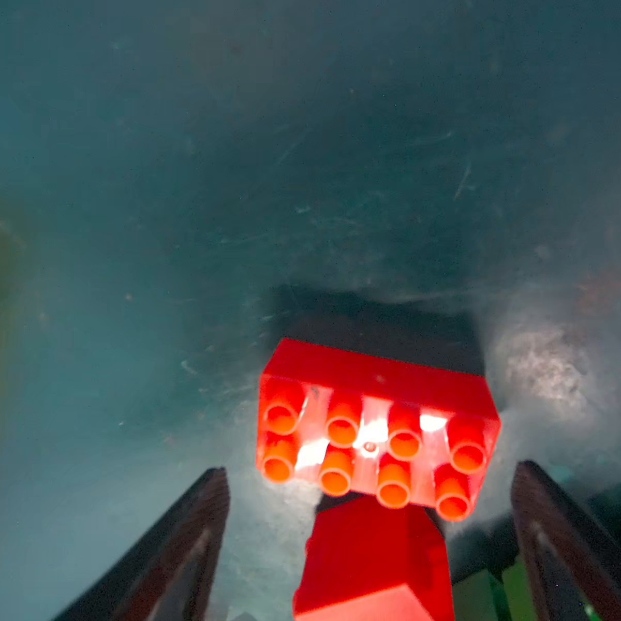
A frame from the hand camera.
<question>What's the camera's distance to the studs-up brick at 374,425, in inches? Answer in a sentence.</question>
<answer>In camera coordinates, the studs-up brick at 374,425 has a depth of 3.6 in.</answer>
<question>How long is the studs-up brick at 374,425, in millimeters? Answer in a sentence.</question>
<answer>The longest measurement of the studs-up brick at 374,425 is around 60 mm.</answer>
